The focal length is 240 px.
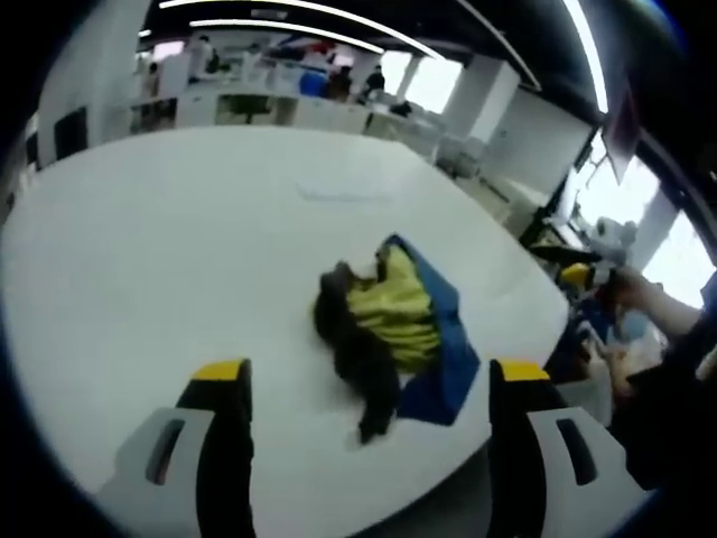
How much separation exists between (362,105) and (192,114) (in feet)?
5.644

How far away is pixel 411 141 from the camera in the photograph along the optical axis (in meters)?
2.121

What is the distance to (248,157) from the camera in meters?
0.570

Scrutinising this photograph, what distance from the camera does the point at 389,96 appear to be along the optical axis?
3.570 m

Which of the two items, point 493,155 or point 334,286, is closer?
point 334,286

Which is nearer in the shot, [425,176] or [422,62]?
[425,176]

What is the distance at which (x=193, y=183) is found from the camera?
414 mm

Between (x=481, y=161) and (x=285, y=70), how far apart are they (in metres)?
2.984

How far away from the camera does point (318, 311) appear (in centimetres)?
27.5

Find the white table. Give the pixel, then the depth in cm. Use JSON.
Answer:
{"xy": [168, 247], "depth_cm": 28.7}

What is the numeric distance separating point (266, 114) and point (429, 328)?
11.443 ft

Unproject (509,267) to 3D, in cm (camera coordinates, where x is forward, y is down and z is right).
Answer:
(60.7, 1.3, 40.8)

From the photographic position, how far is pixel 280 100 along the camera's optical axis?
2228 mm

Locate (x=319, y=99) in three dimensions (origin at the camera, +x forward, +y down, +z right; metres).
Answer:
(1.855, -1.560, -0.464)

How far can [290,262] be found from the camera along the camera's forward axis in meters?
0.362

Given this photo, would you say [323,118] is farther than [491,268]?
Yes

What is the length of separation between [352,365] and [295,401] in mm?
78

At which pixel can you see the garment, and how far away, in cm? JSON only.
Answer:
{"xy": [392, 325], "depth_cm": 28.3}

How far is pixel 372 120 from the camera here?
3.329 meters
